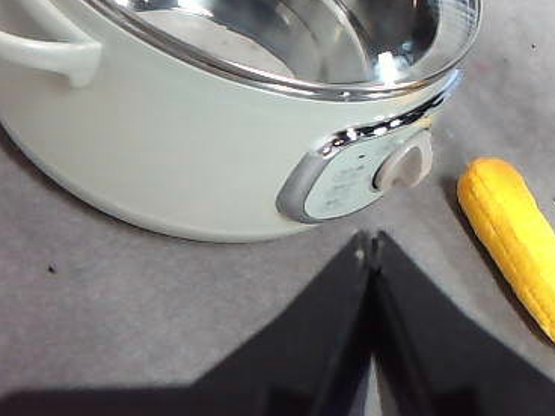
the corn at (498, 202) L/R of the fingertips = right
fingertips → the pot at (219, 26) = 13.7 inches
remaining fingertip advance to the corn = 11.2 inches
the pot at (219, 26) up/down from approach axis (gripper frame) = down by 1.2 inches
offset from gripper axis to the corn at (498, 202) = right by 3.3 inches, down by 5.4 inches
